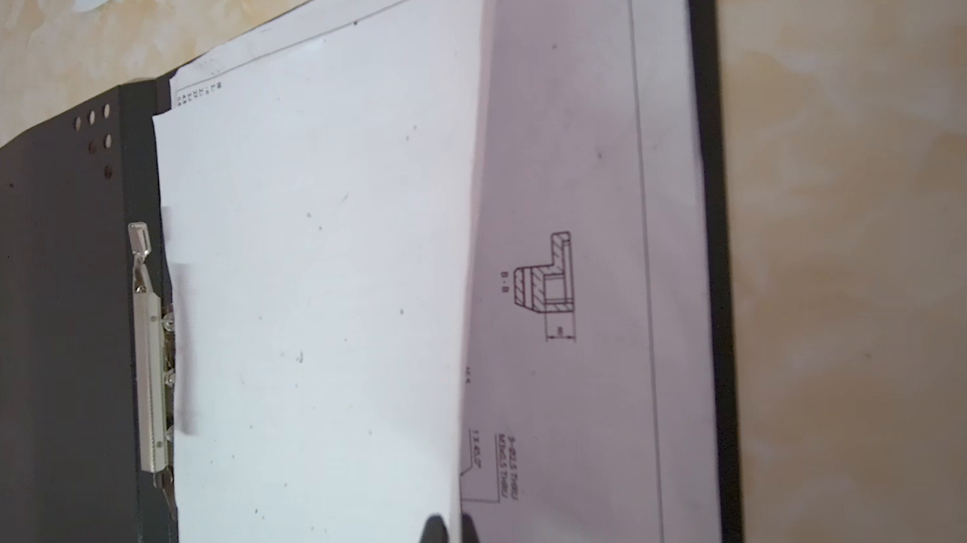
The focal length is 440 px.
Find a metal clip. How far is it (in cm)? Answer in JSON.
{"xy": [149, 331], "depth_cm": 17.7}
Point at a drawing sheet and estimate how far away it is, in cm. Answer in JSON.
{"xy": [322, 148], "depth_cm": 15.9}
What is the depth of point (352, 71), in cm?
15.2
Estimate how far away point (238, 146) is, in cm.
18.0
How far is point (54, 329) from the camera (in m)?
0.255
